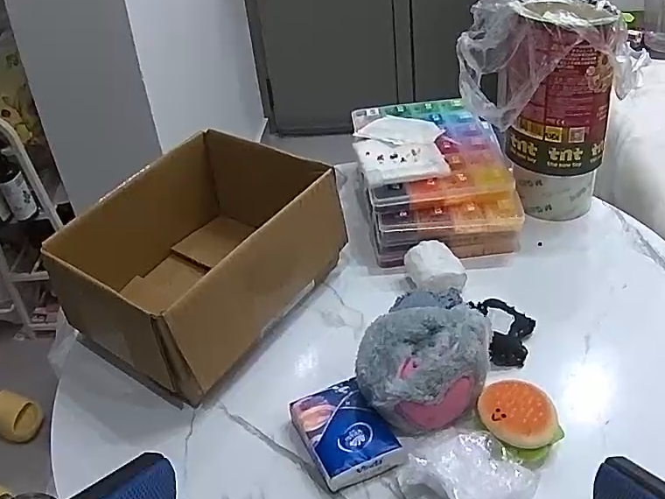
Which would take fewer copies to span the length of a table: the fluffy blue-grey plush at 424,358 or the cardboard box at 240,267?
the cardboard box
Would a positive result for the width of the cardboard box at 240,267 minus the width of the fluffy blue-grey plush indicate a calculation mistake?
no
